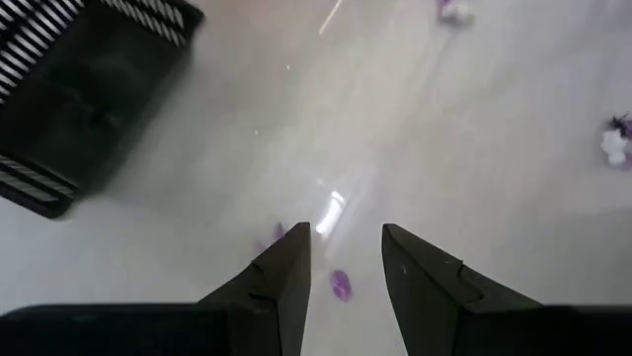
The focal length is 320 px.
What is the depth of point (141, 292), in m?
0.23
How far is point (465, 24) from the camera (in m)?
0.31
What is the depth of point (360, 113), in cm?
28.0
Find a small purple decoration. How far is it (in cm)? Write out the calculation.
Pixel: (341, 285)
Edge pixels: (338, 270), (344, 300)
Span in pixels = √((344 - 338)² + (300 - 270)²) = 31 px
True span ≈ 2.5 cm
Distance from the camera = focal length × true span / span in pixels = 320 × 2.5 / 31 = 25.8 cm
